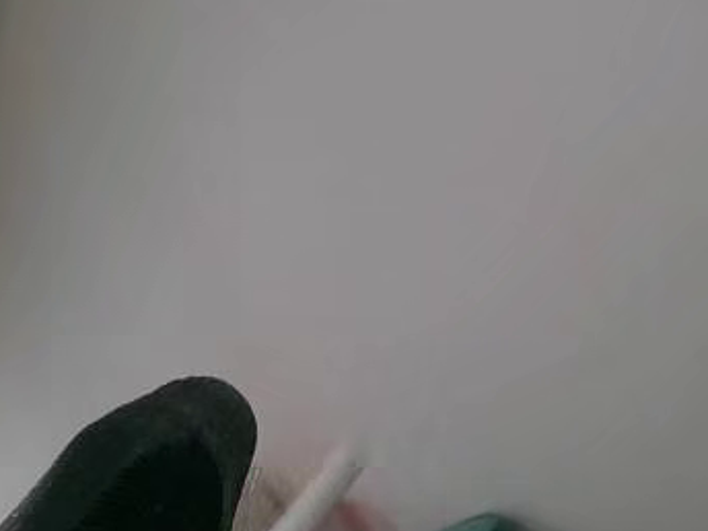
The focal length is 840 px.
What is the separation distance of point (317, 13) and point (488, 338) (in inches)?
14.65

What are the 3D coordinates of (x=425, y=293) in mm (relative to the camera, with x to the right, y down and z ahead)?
(75, 28, 849)

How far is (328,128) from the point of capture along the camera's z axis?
88.5 cm

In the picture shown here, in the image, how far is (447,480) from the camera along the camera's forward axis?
880 millimetres

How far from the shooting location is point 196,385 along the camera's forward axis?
96 mm

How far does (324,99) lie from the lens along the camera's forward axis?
882 millimetres

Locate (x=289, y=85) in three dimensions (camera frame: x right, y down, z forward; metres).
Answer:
(-0.064, -0.190, 0.906)

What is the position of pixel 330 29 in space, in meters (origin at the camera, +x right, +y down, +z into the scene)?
(-0.020, -0.238, 0.863)

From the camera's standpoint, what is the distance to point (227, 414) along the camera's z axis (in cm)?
9.5

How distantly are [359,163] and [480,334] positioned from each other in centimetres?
21.5

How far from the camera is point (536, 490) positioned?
0.82 m

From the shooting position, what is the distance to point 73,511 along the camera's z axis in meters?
0.07

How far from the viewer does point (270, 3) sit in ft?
2.96

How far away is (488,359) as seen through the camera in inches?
32.29
